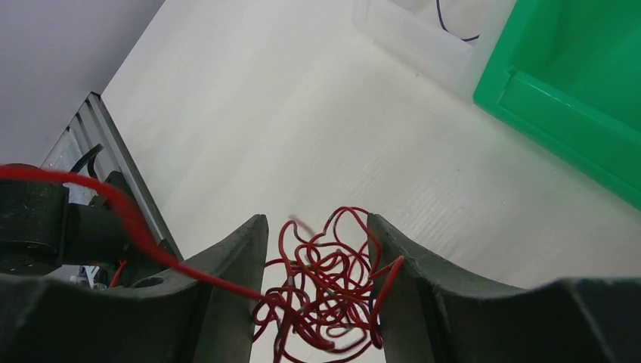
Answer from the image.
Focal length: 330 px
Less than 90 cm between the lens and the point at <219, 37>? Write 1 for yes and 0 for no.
1
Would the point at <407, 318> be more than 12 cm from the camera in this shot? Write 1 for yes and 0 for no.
0
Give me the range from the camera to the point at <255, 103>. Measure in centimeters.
34
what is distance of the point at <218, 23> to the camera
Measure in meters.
0.41
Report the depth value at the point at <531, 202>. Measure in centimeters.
19
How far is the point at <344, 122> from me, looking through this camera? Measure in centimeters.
28
